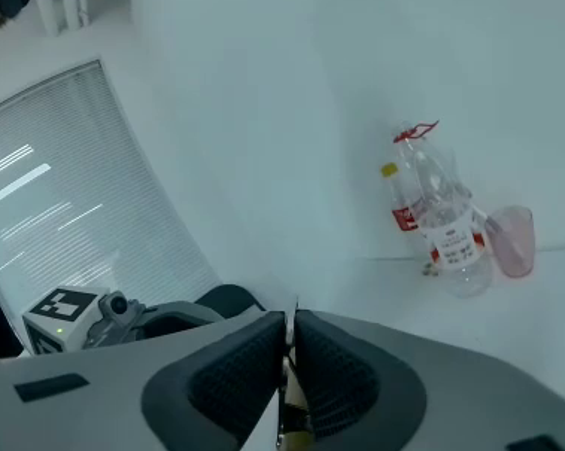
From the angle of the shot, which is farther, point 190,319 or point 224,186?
point 224,186

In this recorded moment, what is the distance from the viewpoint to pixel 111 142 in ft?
3.54

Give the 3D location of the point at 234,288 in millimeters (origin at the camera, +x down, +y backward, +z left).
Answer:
(356, -1250, 270)

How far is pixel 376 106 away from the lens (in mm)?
353

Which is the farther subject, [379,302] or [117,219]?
[117,219]

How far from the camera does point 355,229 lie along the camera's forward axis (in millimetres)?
554

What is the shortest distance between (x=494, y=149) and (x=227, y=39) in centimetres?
68.6

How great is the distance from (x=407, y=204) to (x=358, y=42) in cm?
30.5

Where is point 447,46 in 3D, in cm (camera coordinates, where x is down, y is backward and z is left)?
(-24.9, -21.2, -23.5)

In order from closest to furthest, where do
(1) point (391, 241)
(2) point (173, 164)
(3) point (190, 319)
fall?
(3) point (190, 319)
(1) point (391, 241)
(2) point (173, 164)

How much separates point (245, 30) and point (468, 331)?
0.78 metres

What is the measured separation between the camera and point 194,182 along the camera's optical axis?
3.346 feet

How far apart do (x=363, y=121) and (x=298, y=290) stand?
27.87 inches

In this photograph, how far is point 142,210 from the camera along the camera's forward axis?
114.5 centimetres

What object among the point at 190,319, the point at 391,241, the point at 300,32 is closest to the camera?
the point at 190,319

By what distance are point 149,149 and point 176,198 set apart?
0.34m

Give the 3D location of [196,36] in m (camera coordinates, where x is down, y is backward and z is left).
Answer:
(-0.623, -0.573, 0.298)

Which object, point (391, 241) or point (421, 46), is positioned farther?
point (391, 241)

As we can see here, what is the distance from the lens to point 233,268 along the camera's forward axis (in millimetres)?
1170

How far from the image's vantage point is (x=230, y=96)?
60.6 centimetres

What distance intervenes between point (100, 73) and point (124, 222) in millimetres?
1004

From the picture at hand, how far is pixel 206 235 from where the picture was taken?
1.16 metres

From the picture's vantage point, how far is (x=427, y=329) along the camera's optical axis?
12.32 inches
